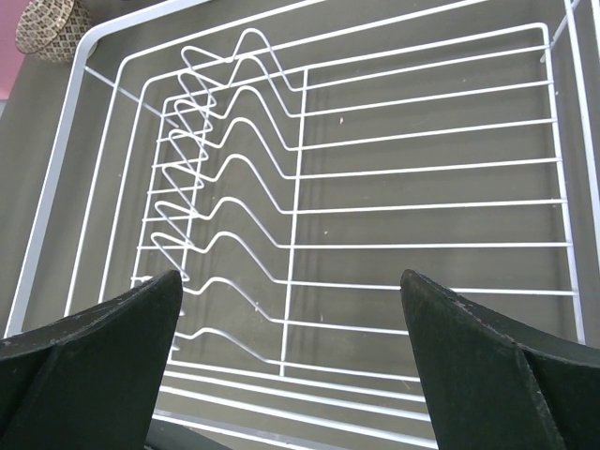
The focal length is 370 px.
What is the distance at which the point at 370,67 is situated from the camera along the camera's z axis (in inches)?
13.31

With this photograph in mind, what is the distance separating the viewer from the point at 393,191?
0.985 ft

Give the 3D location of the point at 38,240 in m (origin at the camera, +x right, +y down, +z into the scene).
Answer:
(-0.203, 0.009, 0.282)

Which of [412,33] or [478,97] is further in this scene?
[412,33]

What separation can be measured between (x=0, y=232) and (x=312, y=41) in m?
0.495

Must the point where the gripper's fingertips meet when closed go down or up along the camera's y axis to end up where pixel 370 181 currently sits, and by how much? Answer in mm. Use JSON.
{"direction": "up", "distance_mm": 60}

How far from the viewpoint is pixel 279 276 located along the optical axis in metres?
0.322

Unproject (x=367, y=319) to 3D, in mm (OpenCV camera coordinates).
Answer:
(53, 70, 284)

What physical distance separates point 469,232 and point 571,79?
0.136 m

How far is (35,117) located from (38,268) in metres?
0.246

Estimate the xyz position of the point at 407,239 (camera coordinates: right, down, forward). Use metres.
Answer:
(0.084, 0.009, 0.286)

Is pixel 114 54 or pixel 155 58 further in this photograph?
pixel 114 54

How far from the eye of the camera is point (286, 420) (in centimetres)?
28.8

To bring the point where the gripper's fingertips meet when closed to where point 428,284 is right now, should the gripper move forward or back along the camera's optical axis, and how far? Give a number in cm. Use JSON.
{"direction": "back", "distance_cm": 2.5}

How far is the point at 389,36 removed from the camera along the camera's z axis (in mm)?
339

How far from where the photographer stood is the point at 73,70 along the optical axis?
323 mm

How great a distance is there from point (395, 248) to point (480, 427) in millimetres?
207

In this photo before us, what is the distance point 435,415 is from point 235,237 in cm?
25.5

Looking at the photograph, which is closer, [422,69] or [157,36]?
[422,69]

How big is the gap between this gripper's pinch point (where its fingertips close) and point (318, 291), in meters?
0.161

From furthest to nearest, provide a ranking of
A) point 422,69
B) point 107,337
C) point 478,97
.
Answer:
point 422,69, point 478,97, point 107,337

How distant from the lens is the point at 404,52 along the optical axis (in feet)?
1.078

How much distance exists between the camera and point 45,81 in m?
0.561

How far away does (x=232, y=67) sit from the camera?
1.337ft

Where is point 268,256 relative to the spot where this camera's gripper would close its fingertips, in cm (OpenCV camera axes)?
(-2.4, 0.5, 18.2)

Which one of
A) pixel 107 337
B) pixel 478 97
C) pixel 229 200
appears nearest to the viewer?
pixel 107 337

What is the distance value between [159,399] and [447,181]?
0.320 meters
